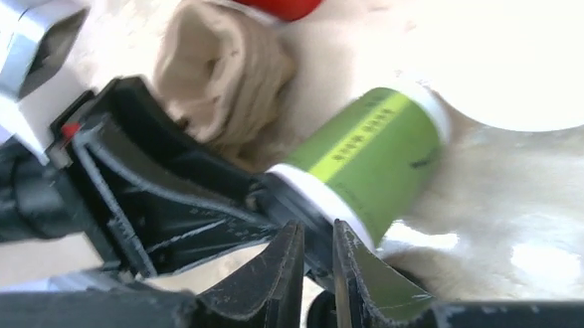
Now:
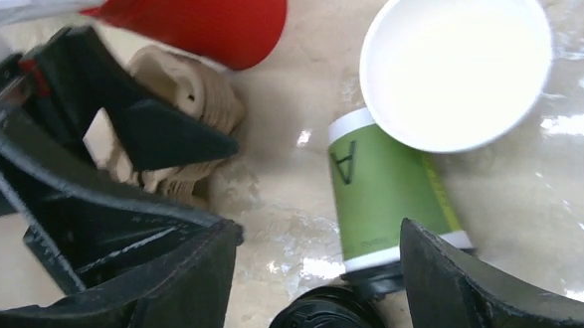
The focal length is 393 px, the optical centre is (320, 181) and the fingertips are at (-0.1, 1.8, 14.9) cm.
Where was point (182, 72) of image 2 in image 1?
[225, 26]
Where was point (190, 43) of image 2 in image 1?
out of view
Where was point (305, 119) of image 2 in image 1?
[358, 79]
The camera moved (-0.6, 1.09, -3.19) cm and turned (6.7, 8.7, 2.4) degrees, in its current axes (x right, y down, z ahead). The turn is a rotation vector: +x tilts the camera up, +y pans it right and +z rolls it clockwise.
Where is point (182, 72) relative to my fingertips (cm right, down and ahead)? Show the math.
In image 1: (225, 26)
Lens distortion: small
With the camera's turn undone = (225, 26) rotated by (-6.7, -8.7, -2.4) degrees = (158, 76)
Shift in x = 158 − 182 = -24 px
Pixels from centre = 158 − 320 = -162 px
Depth = (focal length × move right − pixels from centre × move ahead) / shift = (393 × (-0.6) − (-162) × (-3.19)) / (-24) = (-235.8 − 516.78) / (-24) = -752.58 / (-24) = 31.4 cm
Right of the camera = (x − centre x) × depth / focal length = (182 − 320) × 31.4 / 393 = -11.0 cm
Down from the camera = (y − centre y) × depth / focal length = (72 − 181) × 31.4 / 393 = -8.7 cm
From the fingertips = (right, down, depth) − fingertips = (-11.0, -8.7, 31.4) − (-0.1, 1.8, 14.9) = (-10.9, -10.5, 16.5) cm
Would the fingertips close on that exact spot? no
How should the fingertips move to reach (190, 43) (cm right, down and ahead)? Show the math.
In image 1: out of view, so can't triangulate
Depth ≈ 31.7 cm
Right of the camera = (x − centre x) × depth / focal length = (190 − 320) × 31.7 / 393 = -10.5 cm
Down from the camera = (y − centre y) × depth / focal length = (43 − 181) × 31.7 / 393 = -11.1 cm
From the fingertips = (right, down, depth) − fingertips = (-10.5, -11.1, 31.7) − (-0.1, 1.8, 14.9) = (-10.4, -12.9, 16.8) cm
Would the fingertips close on that exact spot? no
